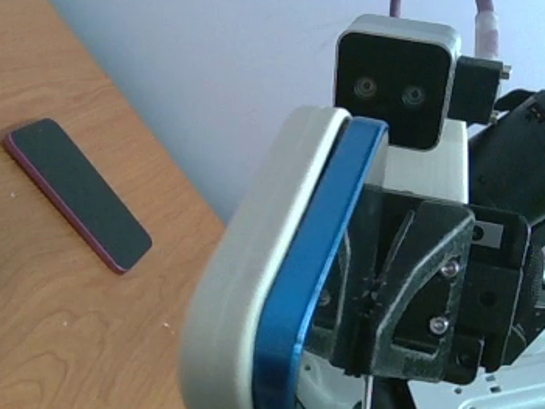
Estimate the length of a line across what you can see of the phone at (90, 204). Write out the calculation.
Physical size: about 14.7 cm
Edge pixels: (22, 126), (139, 259)
Apparent size = sqrt((139 - 22)^2 + (259 - 126)^2) = 177 px
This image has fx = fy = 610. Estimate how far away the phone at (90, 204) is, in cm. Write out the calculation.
Depth = focal length * physical size / apparent size = 610 * 14.7 / 177 = 50.7 cm
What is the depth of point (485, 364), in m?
0.23
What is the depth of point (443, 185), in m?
0.22
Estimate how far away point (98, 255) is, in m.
0.51
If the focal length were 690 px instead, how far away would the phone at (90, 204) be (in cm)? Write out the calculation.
Depth = focal length * physical size / apparent size = 690 * 14.7 / 177 = 57.3 cm
